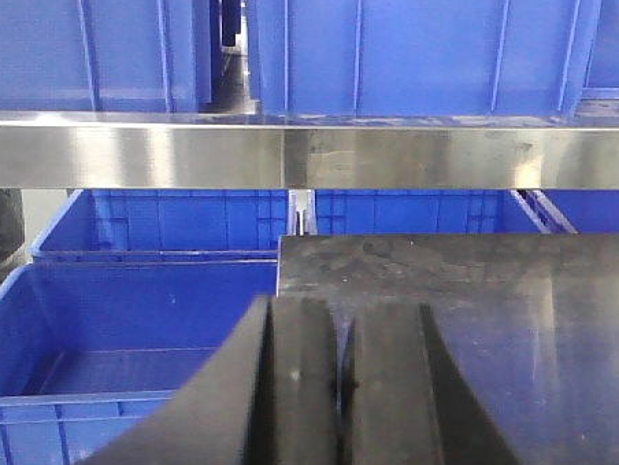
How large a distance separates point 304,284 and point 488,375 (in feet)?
0.55

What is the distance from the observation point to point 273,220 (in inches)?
60.00

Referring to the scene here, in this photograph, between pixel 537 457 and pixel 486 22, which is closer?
pixel 537 457

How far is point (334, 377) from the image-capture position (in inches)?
3.92

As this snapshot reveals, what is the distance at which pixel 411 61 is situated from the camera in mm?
628

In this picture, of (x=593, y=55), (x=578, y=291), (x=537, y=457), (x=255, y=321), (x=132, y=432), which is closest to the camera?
(x=132, y=432)

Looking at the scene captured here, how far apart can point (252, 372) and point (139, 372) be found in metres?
1.13

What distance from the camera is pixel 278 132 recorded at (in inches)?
22.70

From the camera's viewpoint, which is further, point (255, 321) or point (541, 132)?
point (541, 132)

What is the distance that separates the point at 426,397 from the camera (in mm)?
89

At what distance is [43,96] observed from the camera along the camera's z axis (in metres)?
0.62

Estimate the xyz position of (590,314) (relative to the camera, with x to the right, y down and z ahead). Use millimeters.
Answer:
(214, 62, 514)

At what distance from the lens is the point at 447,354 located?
9.9 centimetres

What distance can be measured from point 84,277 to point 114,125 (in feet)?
2.12

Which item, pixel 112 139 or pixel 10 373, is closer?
pixel 112 139

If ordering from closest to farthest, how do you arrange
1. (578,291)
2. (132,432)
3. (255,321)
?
(132,432)
(255,321)
(578,291)

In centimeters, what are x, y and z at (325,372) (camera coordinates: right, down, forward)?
(0.2, 2.0, 10.0)

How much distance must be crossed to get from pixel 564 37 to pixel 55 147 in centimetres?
47.1

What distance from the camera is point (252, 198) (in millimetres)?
1489

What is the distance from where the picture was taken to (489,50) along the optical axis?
2.045 ft

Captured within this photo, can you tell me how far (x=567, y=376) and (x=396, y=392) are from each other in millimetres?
400

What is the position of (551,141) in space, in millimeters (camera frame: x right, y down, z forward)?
(212, -79, 585)

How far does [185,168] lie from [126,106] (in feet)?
0.33
